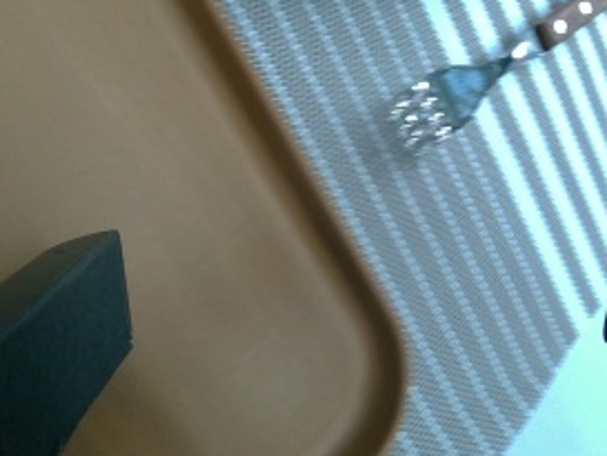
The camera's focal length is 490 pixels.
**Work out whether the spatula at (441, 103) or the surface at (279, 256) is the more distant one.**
spatula at (441, 103)

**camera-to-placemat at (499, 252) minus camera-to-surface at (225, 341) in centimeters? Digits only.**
5.9

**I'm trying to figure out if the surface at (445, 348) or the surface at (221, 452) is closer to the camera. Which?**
surface at (221, 452)

